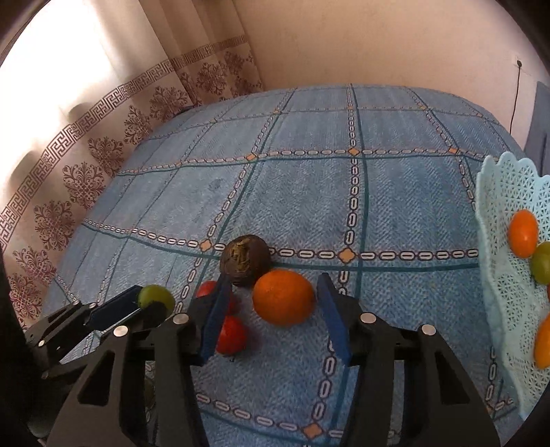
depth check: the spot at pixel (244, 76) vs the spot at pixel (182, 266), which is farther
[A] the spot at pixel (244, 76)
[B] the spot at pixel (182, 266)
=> A
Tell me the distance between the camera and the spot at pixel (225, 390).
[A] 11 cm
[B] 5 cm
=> A
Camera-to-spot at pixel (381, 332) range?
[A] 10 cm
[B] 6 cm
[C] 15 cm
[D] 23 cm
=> B
